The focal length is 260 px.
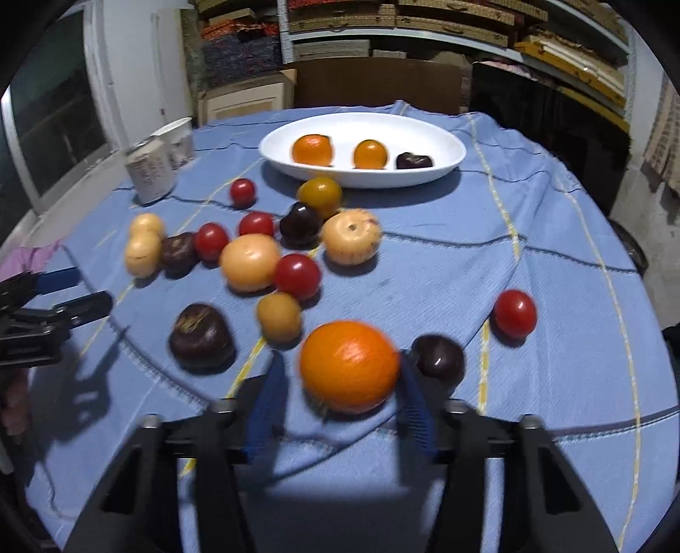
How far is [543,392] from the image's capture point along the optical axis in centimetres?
11.4

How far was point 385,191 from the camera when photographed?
0.820ft

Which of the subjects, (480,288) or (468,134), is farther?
(468,134)

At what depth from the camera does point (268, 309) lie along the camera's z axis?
137 millimetres

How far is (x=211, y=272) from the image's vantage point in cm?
19.0

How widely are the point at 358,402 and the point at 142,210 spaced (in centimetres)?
37.3

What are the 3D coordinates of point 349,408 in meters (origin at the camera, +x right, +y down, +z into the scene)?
(0.003, 0.048, 0.100)

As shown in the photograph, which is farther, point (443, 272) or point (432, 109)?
point (432, 109)

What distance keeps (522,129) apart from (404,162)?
1.667 meters

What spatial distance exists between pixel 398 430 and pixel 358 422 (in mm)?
20

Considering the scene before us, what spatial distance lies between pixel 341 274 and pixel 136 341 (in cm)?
16.6

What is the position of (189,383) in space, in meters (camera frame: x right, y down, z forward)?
(-0.092, 0.056, 0.132)

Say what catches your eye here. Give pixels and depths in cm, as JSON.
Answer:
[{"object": "can", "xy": [150, 171], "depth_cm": 25.4}, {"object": "small yellow fruit", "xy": [279, 317], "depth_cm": 13.5}, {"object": "orange", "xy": [349, 367], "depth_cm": 9.7}, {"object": "plate", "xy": [442, 168], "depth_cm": 21.5}, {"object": "cloth", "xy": [553, 238], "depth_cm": 19.8}, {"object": "red tomato", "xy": [514, 314], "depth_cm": 12.8}]

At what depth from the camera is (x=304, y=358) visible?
10.5cm

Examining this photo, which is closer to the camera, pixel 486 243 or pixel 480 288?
pixel 480 288

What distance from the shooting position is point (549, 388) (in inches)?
4.51

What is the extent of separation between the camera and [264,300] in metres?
0.141

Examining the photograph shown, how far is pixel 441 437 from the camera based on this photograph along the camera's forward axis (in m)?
0.065
